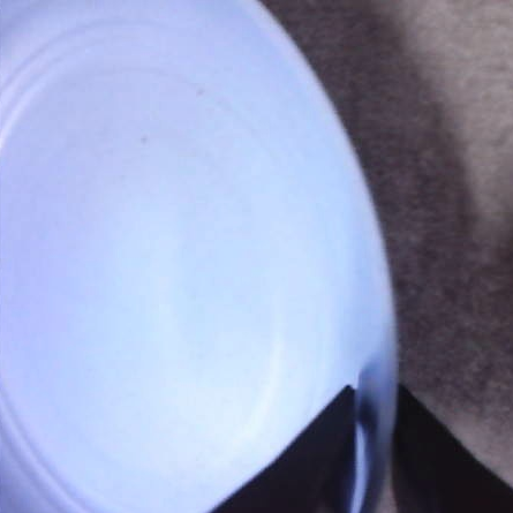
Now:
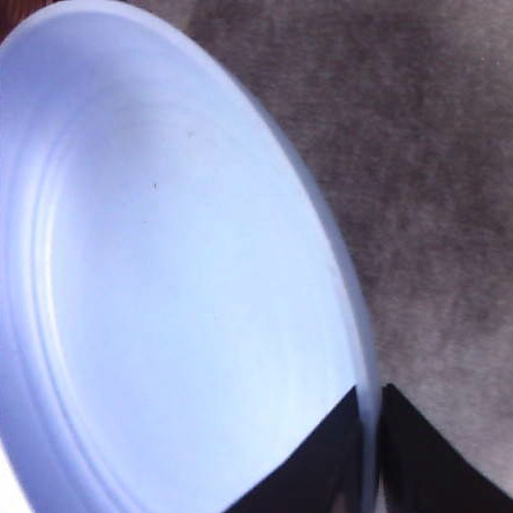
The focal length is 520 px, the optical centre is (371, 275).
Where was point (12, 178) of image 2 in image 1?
out of view
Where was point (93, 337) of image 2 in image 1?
out of view
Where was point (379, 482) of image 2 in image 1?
on the gripper
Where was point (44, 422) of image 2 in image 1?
out of view
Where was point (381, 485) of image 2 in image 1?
on the gripper
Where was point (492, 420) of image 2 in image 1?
out of view
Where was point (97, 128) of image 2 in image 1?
out of view
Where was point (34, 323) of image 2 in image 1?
out of view
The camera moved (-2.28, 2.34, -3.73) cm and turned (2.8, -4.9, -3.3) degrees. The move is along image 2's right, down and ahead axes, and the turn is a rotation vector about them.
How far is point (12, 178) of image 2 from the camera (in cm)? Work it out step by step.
In image 1: out of view, so can't triangulate
Depth by eye ≈ 19.3 cm
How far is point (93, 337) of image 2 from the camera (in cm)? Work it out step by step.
In image 1: out of view, so can't triangulate
Depth by eye ≈ 20.4 cm
